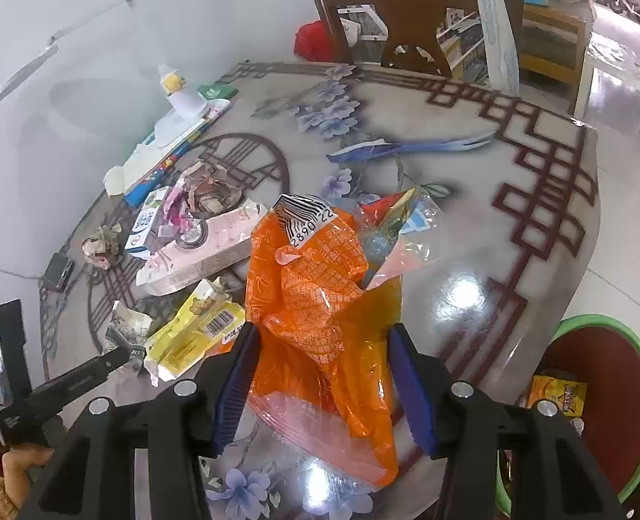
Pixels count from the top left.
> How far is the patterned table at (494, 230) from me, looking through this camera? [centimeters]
24.7 centimeters
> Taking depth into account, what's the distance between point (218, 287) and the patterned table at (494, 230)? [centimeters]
25.9 centimeters
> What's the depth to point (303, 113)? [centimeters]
45.2 centimeters
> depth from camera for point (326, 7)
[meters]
0.450 meters
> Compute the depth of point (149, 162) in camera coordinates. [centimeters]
53.4 centimeters
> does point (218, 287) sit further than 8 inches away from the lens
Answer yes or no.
yes
